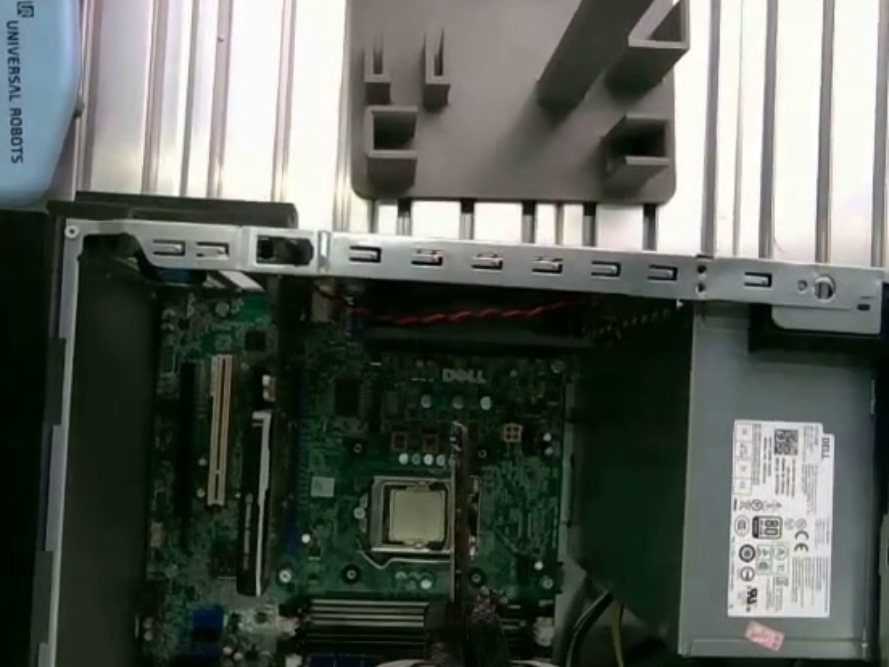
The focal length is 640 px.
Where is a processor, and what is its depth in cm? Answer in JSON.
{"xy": [409, 517], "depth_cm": 37.7}
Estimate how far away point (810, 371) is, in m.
0.254
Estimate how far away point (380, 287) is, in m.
0.245
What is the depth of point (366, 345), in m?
0.384
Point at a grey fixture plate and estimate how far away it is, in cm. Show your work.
Position in the image: (520, 81)
Endpoints: (348, 95), (678, 95)
Size in pixels = 678 - 348 = 330 px
Actual size ~ 21.2 cm
Depth = focal length * actual size / size in pixels = 640 * 21.2 / 330 = 41.1 cm
